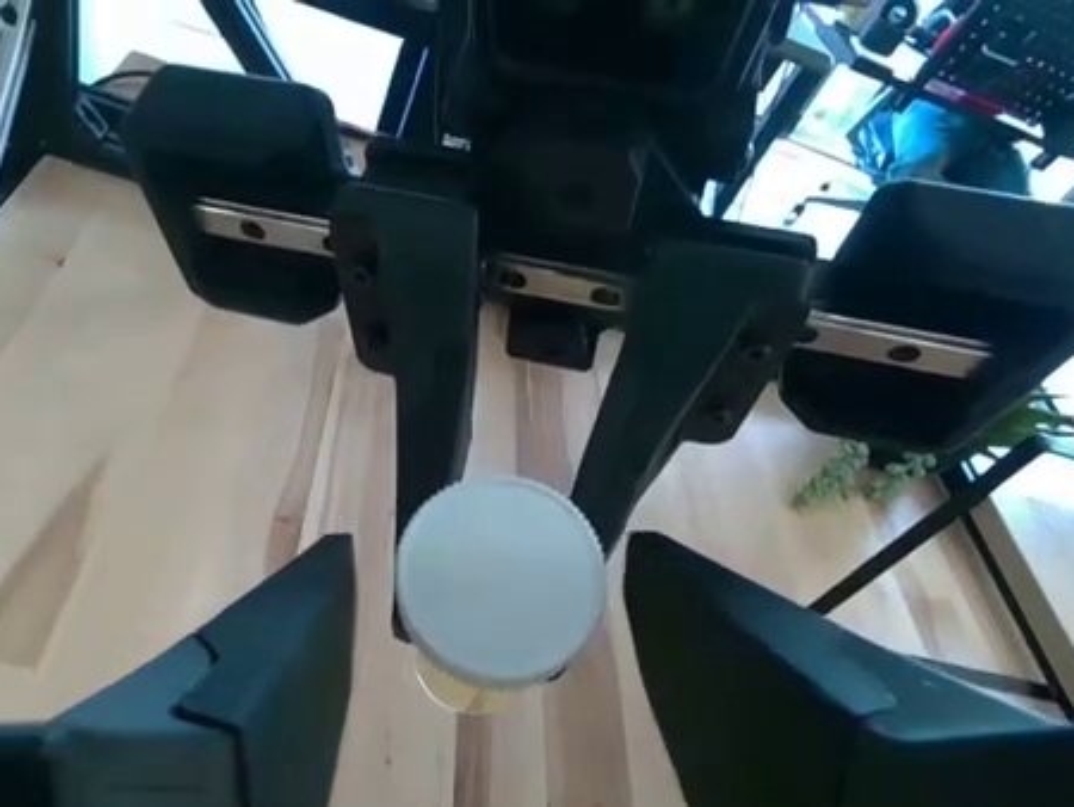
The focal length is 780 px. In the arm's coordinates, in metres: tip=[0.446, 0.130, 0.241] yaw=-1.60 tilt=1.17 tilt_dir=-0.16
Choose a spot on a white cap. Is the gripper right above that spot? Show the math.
White cap: at (500, 574)
Going straight down, the gripper lands at: (506, 562)
Offset right in the image ≈ -0.005 m
Offset up in the image ≈ -0.008 m
Image right, in the arm's axes = (cos(yaw), sin(yaw)) = (cos(-1.60), sin(-1.60)) = (-0.029, -1.000)
Image up, in the arm's axes = (-sin(yaw), cos(yaw)) = (1.000, -0.029)
Move = offset right · image right + offset up · image up = -0.005 · (-0.029, -1.000) + (-0.008) · (1.000, -0.029) = (-0.008, 0.005) m
Target = tip + move = (0.446, 0.130) + (-0.008, 0.005) = (0.438, 0.135) m
Length of the move = √((-0.008)² + 0.005²) = 0.009 m
Lined up (within 0.02 m)? 0.009 < 0.02, so yes
